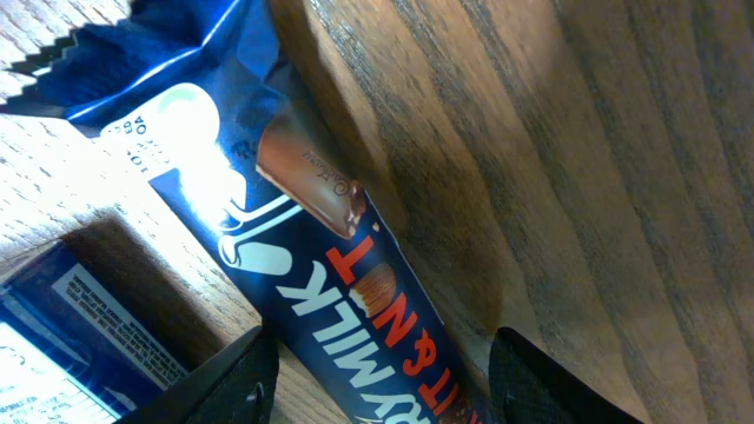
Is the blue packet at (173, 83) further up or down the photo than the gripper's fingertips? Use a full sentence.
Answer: The blue packet at (173, 83) is further up in the photo.
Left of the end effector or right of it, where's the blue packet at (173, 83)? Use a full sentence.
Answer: The side of the gripper that the blue packet at (173, 83) is on is the left.
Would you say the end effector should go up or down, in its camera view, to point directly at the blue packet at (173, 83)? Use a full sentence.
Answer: To point straight at the blue packet at (173, 83), the robot's hand shifts in its camera picture up.
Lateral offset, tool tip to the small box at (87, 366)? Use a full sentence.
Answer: Taken left-right from the claw, the small box is located 54 millimeters to the left.
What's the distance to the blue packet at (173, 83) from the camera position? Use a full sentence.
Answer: Seen from the camera, the blue packet at (173, 83) lies at a depth of 54 millimeters.
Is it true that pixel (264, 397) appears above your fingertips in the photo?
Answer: No.
